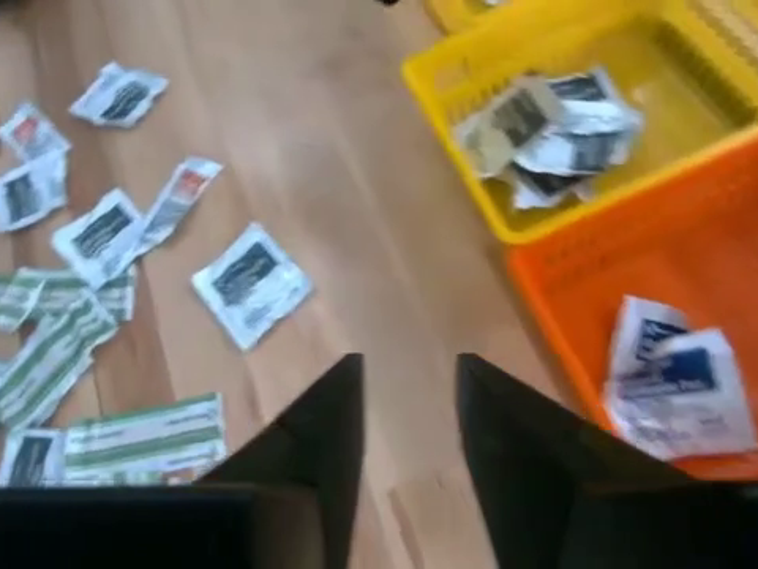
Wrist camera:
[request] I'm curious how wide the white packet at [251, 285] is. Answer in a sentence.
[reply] The estimated width of the white packet at [251, 285] is 51 millimeters.
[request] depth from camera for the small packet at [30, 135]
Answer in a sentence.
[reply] Judging by eye, the small packet at [30, 135] is 367 millimeters from the camera.
